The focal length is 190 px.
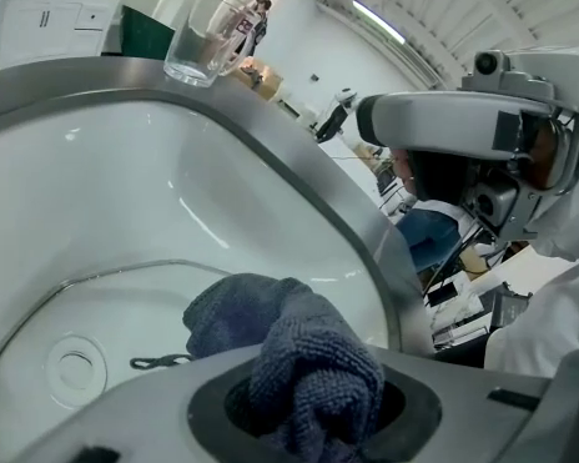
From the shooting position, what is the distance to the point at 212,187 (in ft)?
0.659

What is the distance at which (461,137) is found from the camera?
63mm

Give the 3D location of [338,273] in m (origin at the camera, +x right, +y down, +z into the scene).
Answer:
(0.056, 0.048, 0.206)

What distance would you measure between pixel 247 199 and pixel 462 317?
2987mm

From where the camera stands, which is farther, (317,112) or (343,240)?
(317,112)

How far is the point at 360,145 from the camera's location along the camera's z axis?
3853 mm

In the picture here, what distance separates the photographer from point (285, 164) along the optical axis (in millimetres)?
197

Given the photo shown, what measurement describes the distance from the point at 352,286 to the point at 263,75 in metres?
3.104

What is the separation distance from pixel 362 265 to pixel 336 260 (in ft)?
0.105

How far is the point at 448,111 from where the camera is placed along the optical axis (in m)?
0.060

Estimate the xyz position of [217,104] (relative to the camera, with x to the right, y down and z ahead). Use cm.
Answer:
(-8.3, -14.6, 19.0)

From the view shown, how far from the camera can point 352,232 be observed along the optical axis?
0.207 meters

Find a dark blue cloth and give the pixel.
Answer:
(302, 367)

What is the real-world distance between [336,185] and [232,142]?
0.148 m

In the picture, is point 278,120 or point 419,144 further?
point 278,120

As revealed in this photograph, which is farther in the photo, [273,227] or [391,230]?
[391,230]

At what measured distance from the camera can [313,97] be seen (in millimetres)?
4095

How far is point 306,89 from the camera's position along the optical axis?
405.8 centimetres
